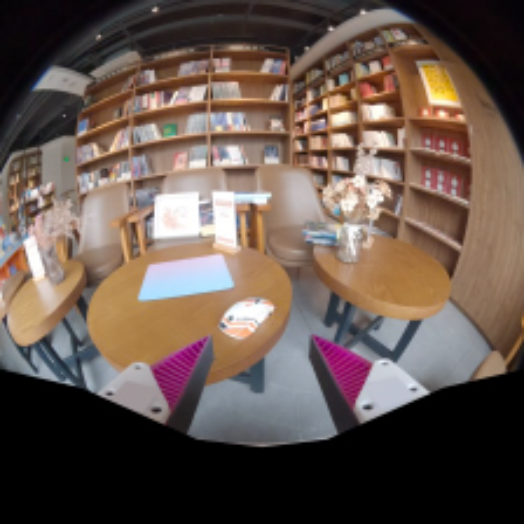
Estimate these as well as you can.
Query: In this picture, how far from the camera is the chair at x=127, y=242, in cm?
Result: 93.7 cm
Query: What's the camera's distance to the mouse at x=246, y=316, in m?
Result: 0.380 m
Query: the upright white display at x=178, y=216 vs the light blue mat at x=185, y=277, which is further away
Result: The upright white display
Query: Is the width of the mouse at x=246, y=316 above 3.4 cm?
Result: Yes
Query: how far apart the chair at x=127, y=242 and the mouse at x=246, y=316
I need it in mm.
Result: 922 mm
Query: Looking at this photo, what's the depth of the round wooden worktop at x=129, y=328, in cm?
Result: 35.8 cm
